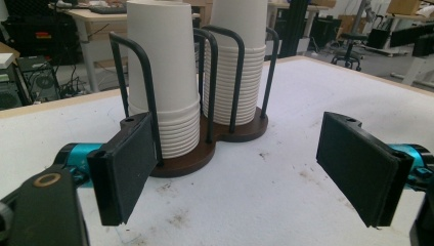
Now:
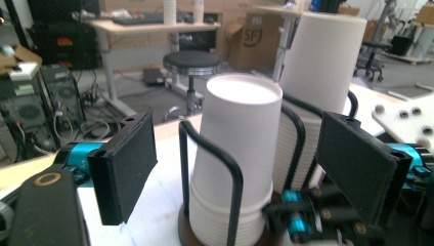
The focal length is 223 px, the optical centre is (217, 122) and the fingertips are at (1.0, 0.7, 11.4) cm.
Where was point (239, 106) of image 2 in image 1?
[151, 7]
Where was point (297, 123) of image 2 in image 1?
[211, 41]
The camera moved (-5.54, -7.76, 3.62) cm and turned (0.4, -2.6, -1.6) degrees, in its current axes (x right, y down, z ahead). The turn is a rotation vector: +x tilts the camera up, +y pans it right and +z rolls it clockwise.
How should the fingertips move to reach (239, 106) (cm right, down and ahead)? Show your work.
Same point in image 1: (151, 7)
Lens distortion: small
With the camera's turn undone = (151, 7) rotated by (-0.4, 2.6, 1.6) degrees = (165, 9)
Shift in y = 9 − 106 = -97 px
Pixels from centre = 9 − 122 = -113 px
Depth = (focal length × move down − pixels from centre × move ahead) ÷ shift = (223 × (-7.76) − (-113) × 3.62) ÷ (-97) = (-1730.48 − (-409.06)) ÷ (-97) = -1321.42 ÷ (-97) = 13.6 cm
Right of the camera = (x − centre x) × depth ÷ focal length = (239 − 217) × 13.6 ÷ 223 = 1.3 cm
Down from the camera = (y − centre y) × depth ÷ focal length = (106 − 122) × 13.6 ÷ 223 = -1.0 cm
Offset = (right, down, depth) − fingertips = (1.3, -1.0, 13.6) − (1.0, 0.7, 11.4) = (0.3, -1.7, 2.2) cm
Is that point where the fingertips would close? no
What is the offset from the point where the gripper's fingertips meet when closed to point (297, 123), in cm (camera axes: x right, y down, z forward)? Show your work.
Same point in image 1: (211, 41)
Lens distortion: small
With the camera's turn undone = (211, 41) rotated by (-0.4, 2.6, 1.6) degrees = (223, 43)
Shift in y = 43 − 123 = -80 px
Pixels from centre = 43 − 122 = -79 px
Depth = (focal length × move down − pixels from centre × move ahead) ÷ shift = (223 × (-7.76) − (-79) × 3.62) ÷ (-80) = (-1730.48 − (-285.98)) ÷ (-80) = -1444.5 ÷ (-80) = 18.1 cm
Right of the camera = (x − centre x) × depth ÷ focal length = (297 − 217) × 18.1 ÷ 223 = 6.5 cm
Down from the camera = (y − centre y) × depth ÷ focal length = (123 − 122) × 18.1 ÷ 223 = 0.1 cm
Offset = (right, down, depth) − fingertips = (6.5, 0.1, 18.1) − (1.0, 0.7, 11.4) = (5.5, -0.6, 6.7) cm
Is that point where the fingertips would close? no
